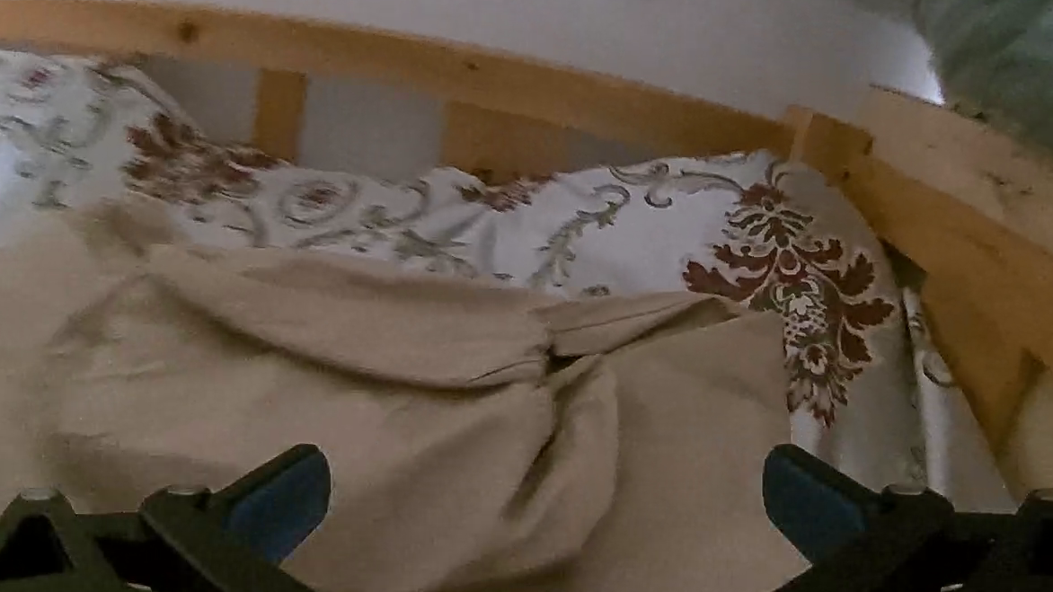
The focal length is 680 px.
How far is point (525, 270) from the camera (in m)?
0.470
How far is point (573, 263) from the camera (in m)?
0.465
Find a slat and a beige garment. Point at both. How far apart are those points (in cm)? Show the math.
Slat: pixel (491, 145), depth ~ 61.7 cm
Beige garment: pixel (535, 461), depth ~ 28.4 cm
Difference across the image ~ 21.1 cm
Depth difference = 61.7 - 28.4 = 33.3 cm
Straight-line distance = sqrt(difference across the image**2 + depth difference**2) = sqrt(21.1**2 + 33.3**2) = 39.4 cm
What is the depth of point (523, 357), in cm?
34.2
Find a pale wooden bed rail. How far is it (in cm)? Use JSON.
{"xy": [1044, 274], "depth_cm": 32.7}
